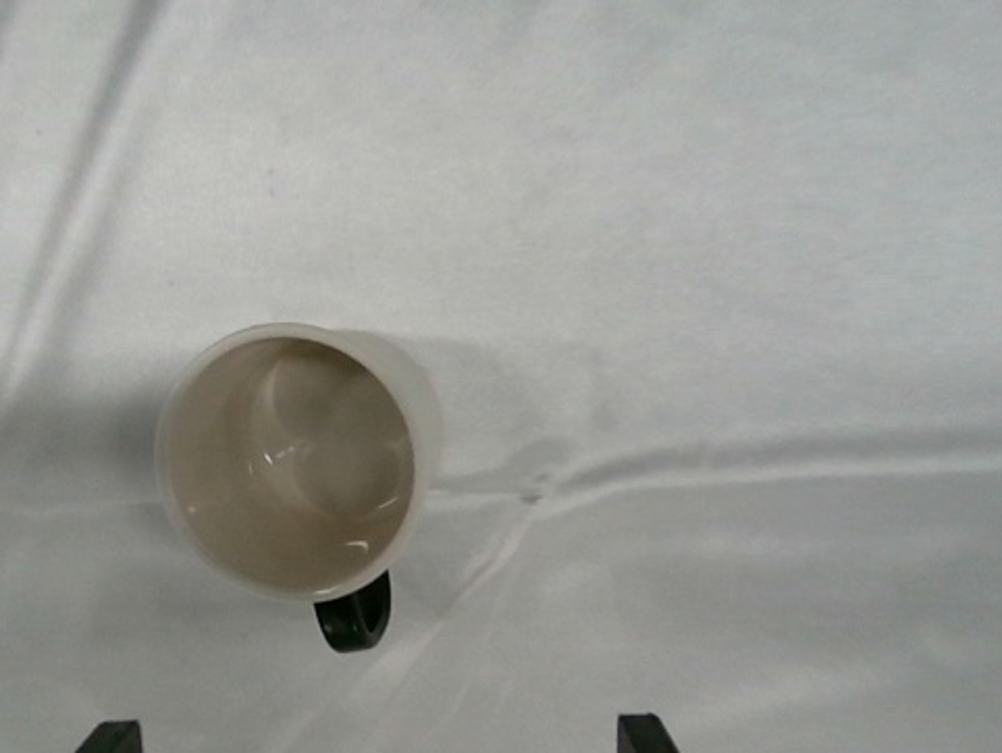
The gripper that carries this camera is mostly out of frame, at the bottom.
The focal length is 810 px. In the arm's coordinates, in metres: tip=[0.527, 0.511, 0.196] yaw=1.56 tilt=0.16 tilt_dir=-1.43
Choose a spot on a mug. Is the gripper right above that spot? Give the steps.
Mug: at (298, 464)
Going straight down, the gripper lands at: (477, 512)
Error right in the picture ≈ -0.079 m
Error up in the picture ≈ 0.020 m
Picture right, in the arm's axes = (cos(yaw), sin(yaw)) = (cos(1.56), sin(1.56)) = (0.011, 1.000)
Picture up, in the arm's axes = (-sin(yaw), cos(yaw)) = (-1.000, 0.011)
Move = error right · picture right + error up · picture up = -0.079 · (0.011, 1.000) + 0.020 · (-1.000, 0.011) = (-0.021, -0.079) m
Target = tip + move = (0.527, 0.511) + (-0.021, -0.079) = (0.506, 0.432) m
Distance to move = √((-0.021)² + (-0.079)²) = 0.082 m
Lined up (within 0.02 m)? 0.082 ≥ 0.02, so no
